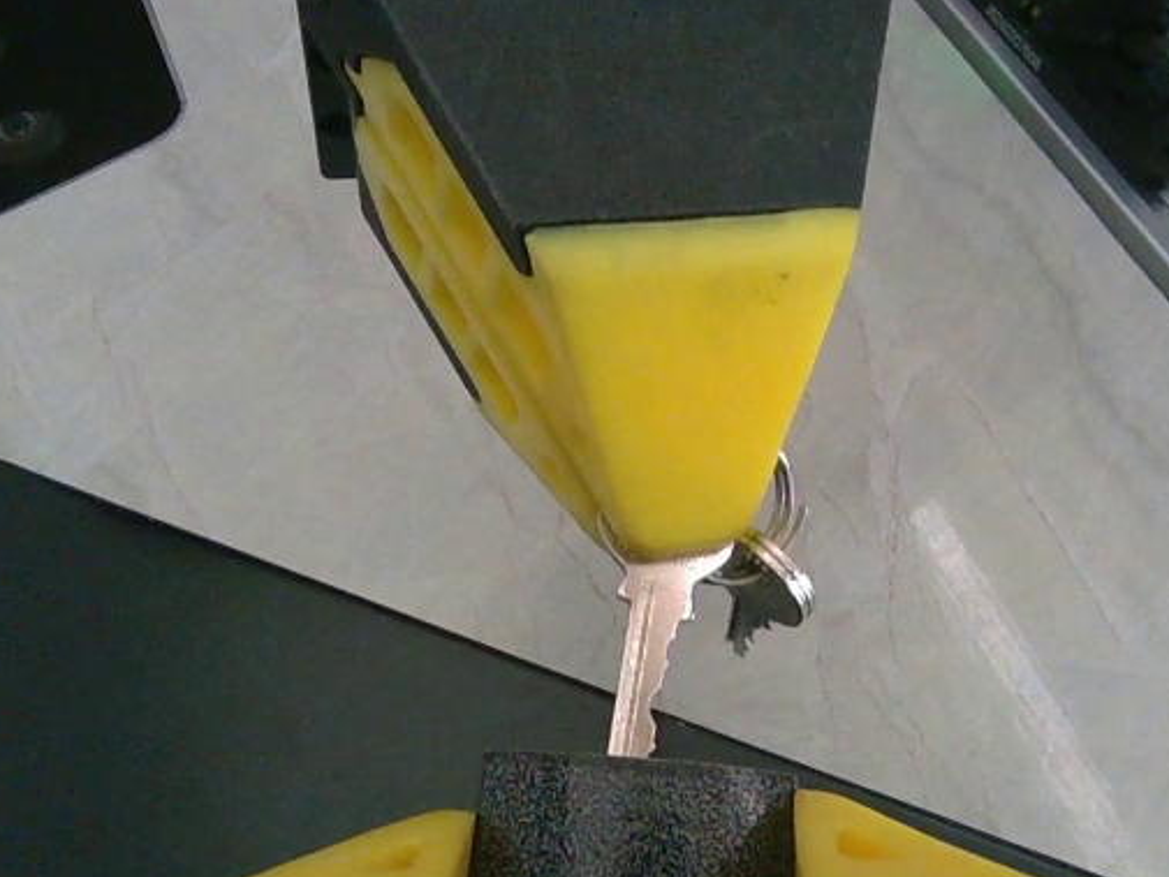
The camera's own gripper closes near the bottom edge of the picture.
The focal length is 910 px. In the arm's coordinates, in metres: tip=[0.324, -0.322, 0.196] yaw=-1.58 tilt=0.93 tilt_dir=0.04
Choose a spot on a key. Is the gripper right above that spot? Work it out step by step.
Key: at (772, 598)
Going straight down, the gripper lands at: (624, 858)
Gap right in the picture: about 0.018 m
Gap up in the picture: about 0.031 m
Picture right, in the arm's axes = (cos(yaw), sin(yaw)) = (cos(-1.58), sin(-1.58)) = (-0.009, -1.000)
Picture up, in the arm's axes = (-sin(yaw), cos(yaw)) = (1.000, -0.009)
Move = gap right * picture right + gap up * picture up = 0.018 * (-0.009, -1.000) + 0.031 * (1.000, -0.009) = (0.031, -0.018) m
Goal = tip + move = (0.324, -0.322) + (0.031, -0.018) = (0.355, -0.340) m
Length of the move = sqrt(0.031^2 + (-0.018)^2) = 0.036 m
Lined up (within 0.02 m)? 0.036 >= 0.02, so no
